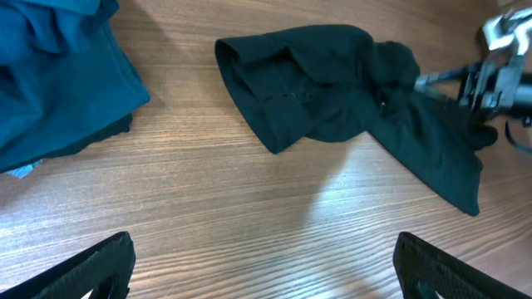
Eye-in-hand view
Would the tool's pointing direction hit within 30 mm of the cloth seen at [318, 81]?
A) Yes
B) No
Answer: B
would 200 mm of forward travel leave the gripper short of the cloth seen at [318, 81]
A) Yes
B) No
Answer: A
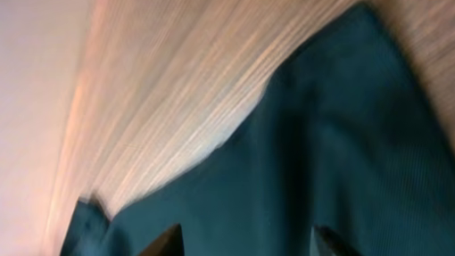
would 19 mm of forward travel leave the gripper short of the cloth seen at [335, 160]
A) No
B) Yes
Answer: B
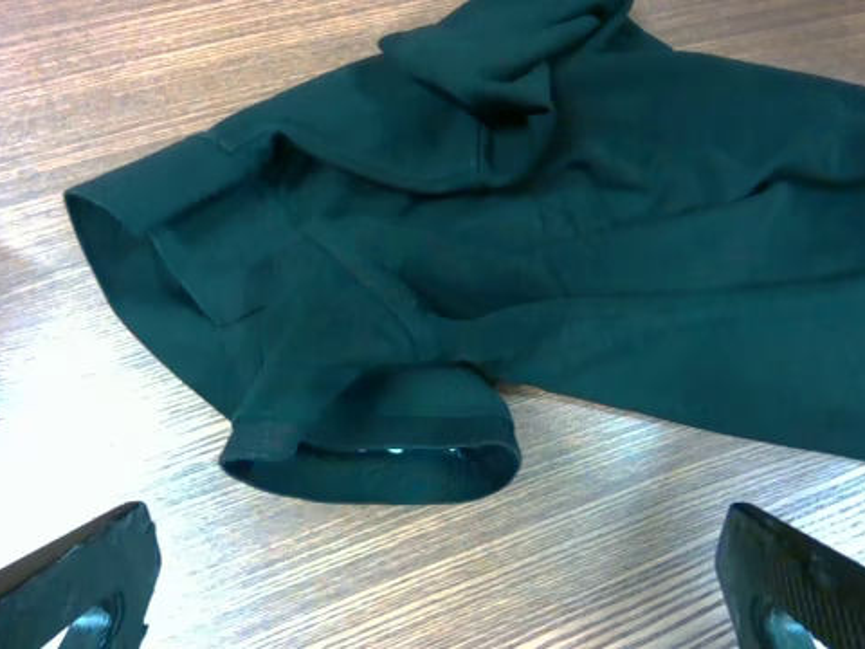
would 100 mm of forward travel leave the gripper short of the cloth seen at [555, 206]
A) Yes
B) No
Answer: A
